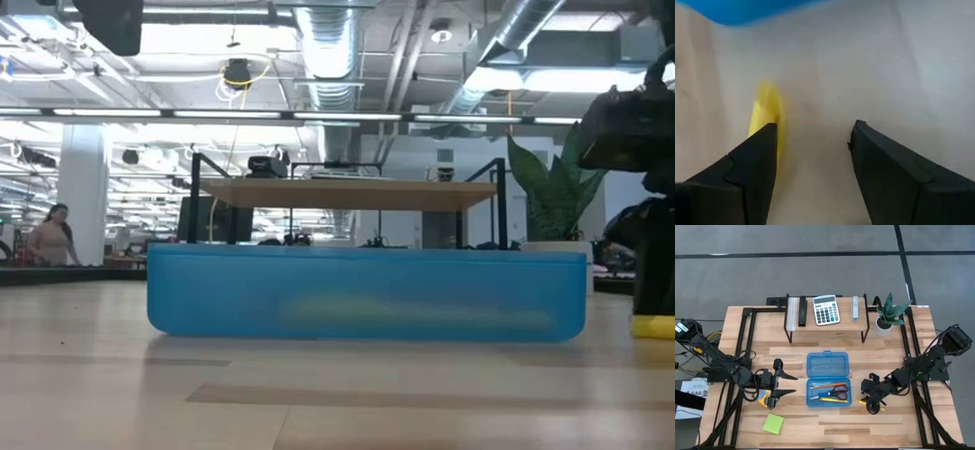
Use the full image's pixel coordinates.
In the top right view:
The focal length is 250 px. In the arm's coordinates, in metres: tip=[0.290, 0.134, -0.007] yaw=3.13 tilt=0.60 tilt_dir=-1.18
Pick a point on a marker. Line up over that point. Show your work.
Marker: pixel (767, 108)
Spot straight below the gripper: (816, 133)
Gap right in the image ≈ -0.021 m
Gap up in the image ≈ 0.011 m
Image right, in the arm's axes = (cos(yaw), sin(yaw)) = (cos(3.13), sin(3.13)) = (-1.000, 0.012)
Image up, in the arm's axes = (-sin(yaw), cos(yaw)) = (-0.012, -1.000)
Move = gap right · image right + gap up · image up = -0.021 · (-1.000, 0.012) + 0.011 · (-0.012, -1.000) = (0.021, -0.011) m
Goal = tip + move = (0.290, 0.134) + (0.021, -0.011) = (0.311, 0.123) m
Distance to move = √(0.021² + (-0.011)²) = 0.024 m
Lined up to begin with (within 0.02 m)? 0.024 ≥ 0.02, so no
